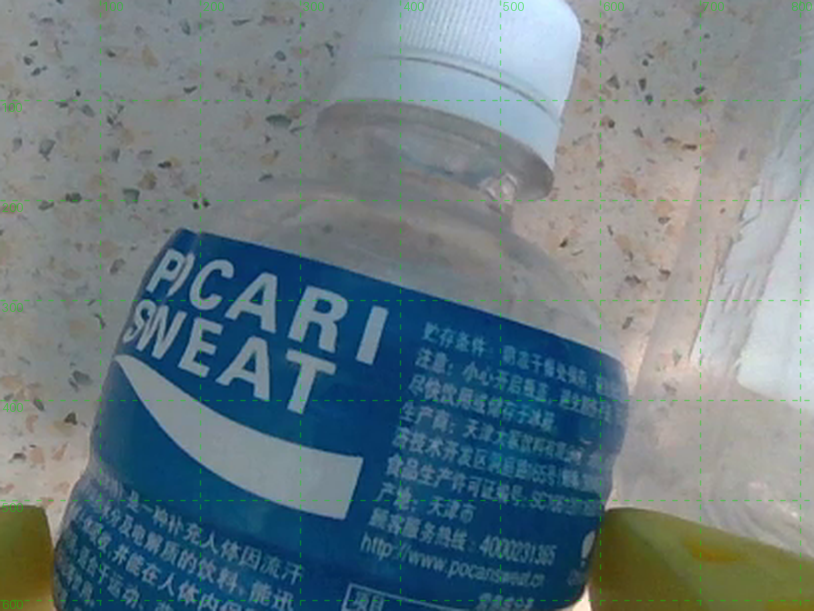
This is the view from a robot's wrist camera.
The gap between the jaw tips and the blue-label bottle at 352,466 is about two centimetres.
